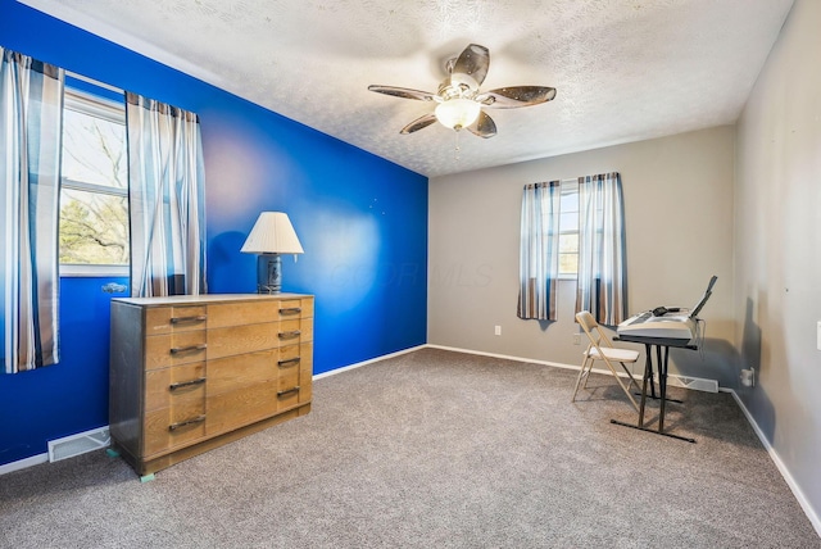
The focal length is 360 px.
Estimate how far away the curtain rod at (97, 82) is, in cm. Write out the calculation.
Endpoints: (64, 72), (124, 92)
Real size ≈ 37.1 cm
Size in pixels = √((124 - 64)² + (92 - 72)²) = 63 px
Distance = focal length · real size / size in pixels = 360 · 37.1 / 63 = 212.0 cm
